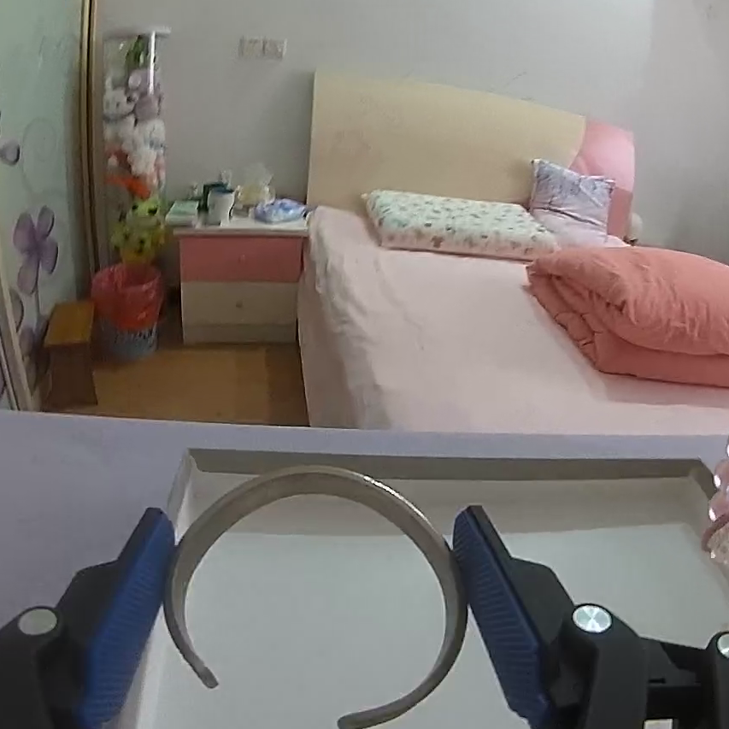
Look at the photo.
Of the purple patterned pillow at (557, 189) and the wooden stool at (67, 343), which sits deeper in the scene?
The purple patterned pillow

